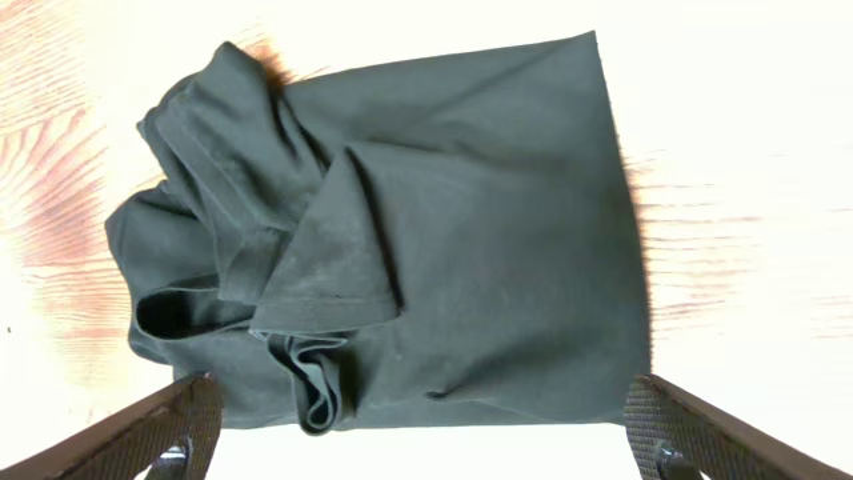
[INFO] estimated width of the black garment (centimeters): 23
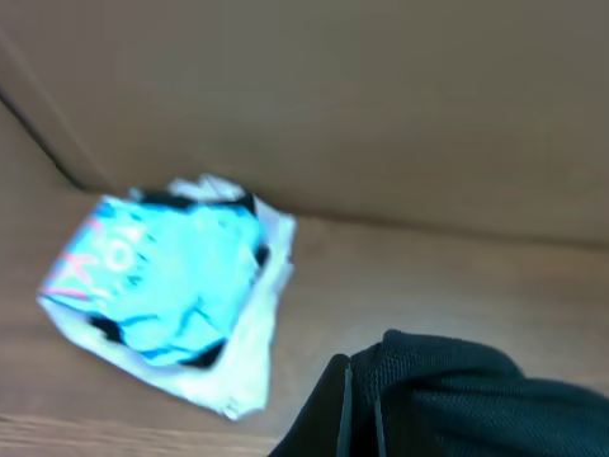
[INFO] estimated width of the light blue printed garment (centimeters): 24
